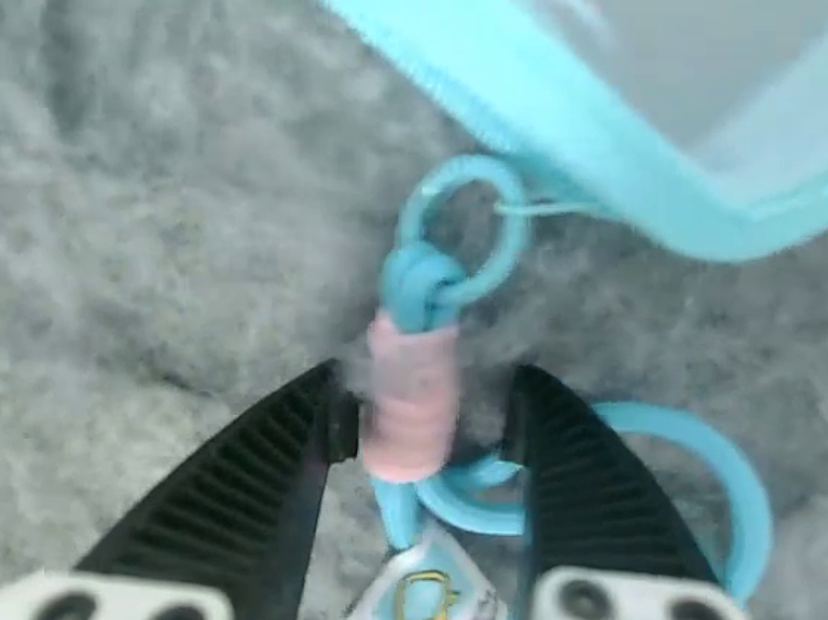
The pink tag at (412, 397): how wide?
16 millimeters
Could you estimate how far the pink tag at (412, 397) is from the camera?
112 millimeters
